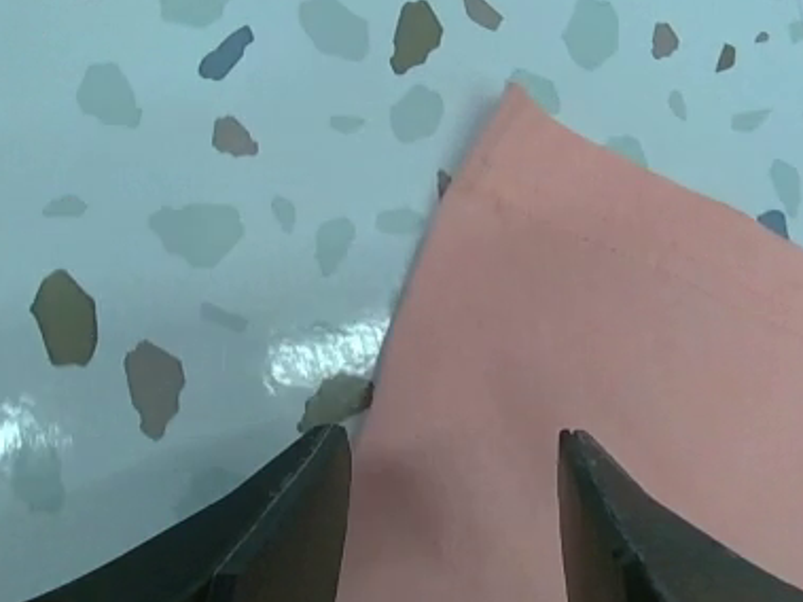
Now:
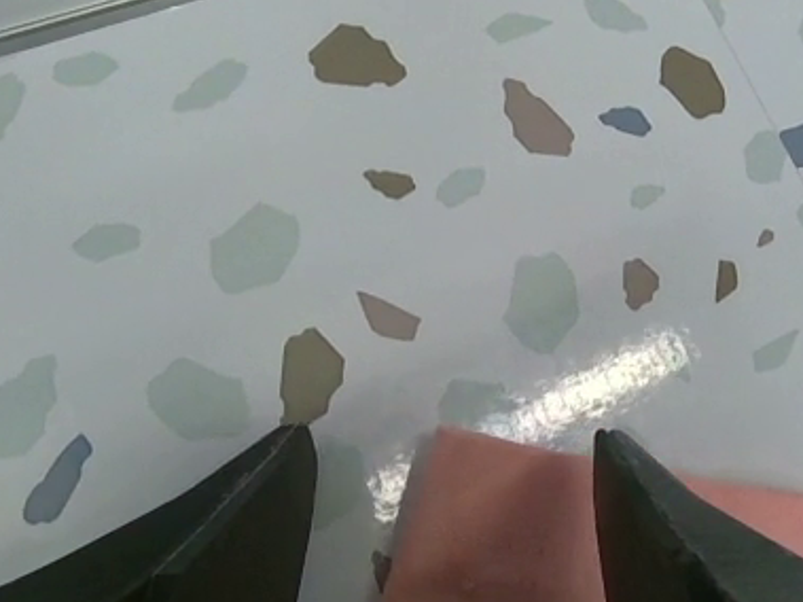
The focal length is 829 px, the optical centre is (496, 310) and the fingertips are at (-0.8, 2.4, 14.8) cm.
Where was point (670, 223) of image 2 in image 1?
[696, 5]
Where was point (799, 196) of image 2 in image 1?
[794, 14]
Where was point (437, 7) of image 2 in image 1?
out of view
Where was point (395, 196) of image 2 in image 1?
out of view
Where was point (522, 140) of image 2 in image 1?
out of view
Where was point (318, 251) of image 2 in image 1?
out of view
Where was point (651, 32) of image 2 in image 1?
out of view
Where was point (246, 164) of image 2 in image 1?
out of view
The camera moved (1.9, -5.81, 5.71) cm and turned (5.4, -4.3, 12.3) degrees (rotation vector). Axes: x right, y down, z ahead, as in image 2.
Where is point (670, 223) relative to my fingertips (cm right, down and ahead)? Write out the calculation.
Same point in image 1: (696, 5)
Lens distortion: small
With the camera's turn undone = (696, 5) rotated by (-5.4, 4.3, -12.3) degrees = (694, 45)
Disparity in y = 45 - 223 = -178 px
Pixels from centre = 45 - 310 = -265 px
Depth = (focal length * move down - pixels from centre * move ahead) / disparity = (829 * (-5.81) - (-265) * 5.71) / (-178) = (-4816.49 - (-1513.15)) / (-178) = -3303.34 / (-178) = 18.6 cm
Right of the camera = (x - centre x) * depth / focal length = (670 - 496) * 18.6 / 829 = 3.9 cm
Down from the camera = (y - centre y) * depth / focal length = (223 - 310) * 18.6 / 829 = -2.0 cm
Offset = (right, down, depth) - fingertips = (3.9, -2.0, 18.6) - (-0.8, 2.4, 14.8) = (4.7, -4.4, 3.8) cm
Would the fingertips close on that exact spot? no
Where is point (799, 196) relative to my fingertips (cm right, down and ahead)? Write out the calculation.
Same point in image 1: (794, 14)
Lens distortion: small
With the camera's turn undone = (794, 14) rotated by (-5.4, 4.3, -12.3) degrees = (793, 30)
Disparity in y = 30 - 196 = -166 px
Pixels from centre = 30 - 310 = -280 px
Depth = (focal length * move down - pixels from centre * move ahead) / disparity = (829 * (-5.81) - (-280) * 5.71) / (-166) = (-4816.49 - (-1598.8)) / (-166) = -3217.69 / (-166) = 19.4 cm
Right of the camera = (x - centre x) * depth / focal length = (799 - 496) * 19.4 / 829 = 7.1 cm
Down from the camera = (y - centre y) * depth / focal length = (196 - 310) * 19.4 / 829 = -2.7 cm
Offset = (right, down, depth) - fingertips = (7.1, -2.7, 19.4) - (-0.8, 2.4, 14.8) = (7.9, -5.1, 4.6) cm
Would the fingertips close on that exact spot? no
